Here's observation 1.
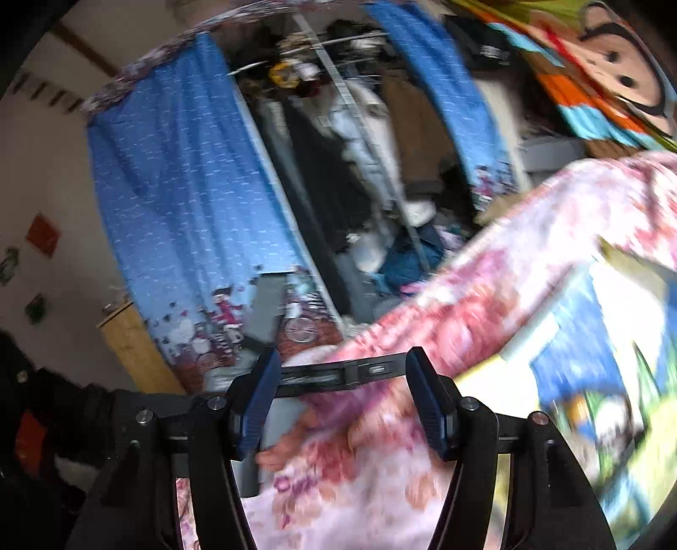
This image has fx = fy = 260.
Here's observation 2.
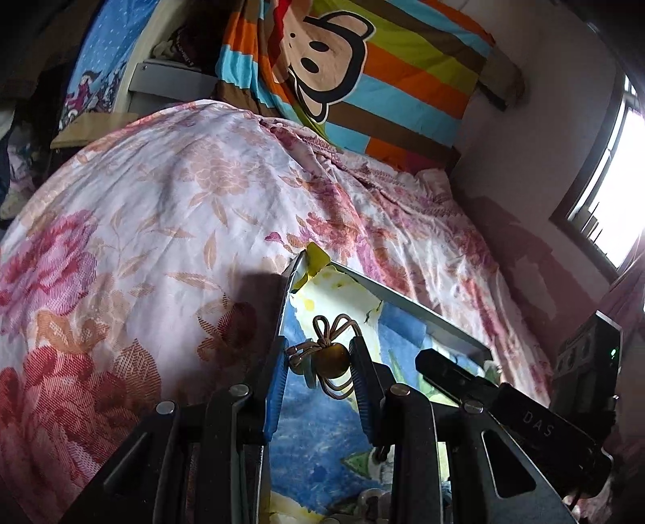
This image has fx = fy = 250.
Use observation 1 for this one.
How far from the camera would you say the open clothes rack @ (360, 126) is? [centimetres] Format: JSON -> {"result_cm": 83.8}
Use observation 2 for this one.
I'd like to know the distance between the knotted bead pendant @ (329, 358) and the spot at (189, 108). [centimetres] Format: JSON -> {"result_cm": 50.8}
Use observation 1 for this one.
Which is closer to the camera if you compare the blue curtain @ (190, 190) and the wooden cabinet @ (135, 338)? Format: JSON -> {"result": "blue curtain"}
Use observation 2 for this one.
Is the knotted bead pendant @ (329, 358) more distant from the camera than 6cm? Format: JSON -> {"result": true}
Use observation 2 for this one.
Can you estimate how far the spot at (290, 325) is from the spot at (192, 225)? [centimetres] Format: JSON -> {"result_cm": 10.4}
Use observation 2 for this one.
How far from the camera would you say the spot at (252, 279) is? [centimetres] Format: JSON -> {"result_cm": 17.4}
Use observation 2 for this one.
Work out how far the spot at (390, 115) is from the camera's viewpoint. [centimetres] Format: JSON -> {"result_cm": 113.5}
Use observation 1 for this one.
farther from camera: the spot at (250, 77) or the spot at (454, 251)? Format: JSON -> {"result": "spot at (454, 251)"}
